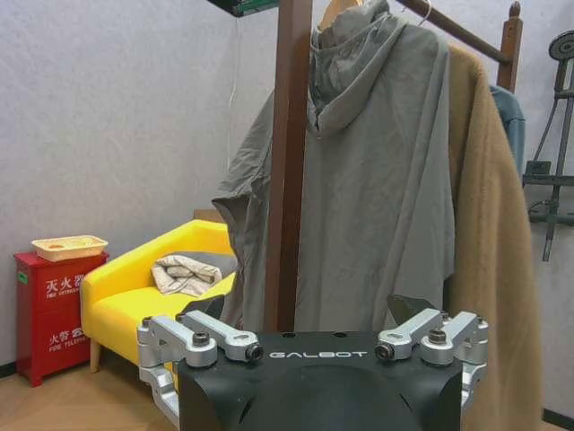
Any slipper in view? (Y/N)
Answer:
N
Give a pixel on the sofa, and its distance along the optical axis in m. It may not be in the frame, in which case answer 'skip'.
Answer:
(134, 292), 1.76 m
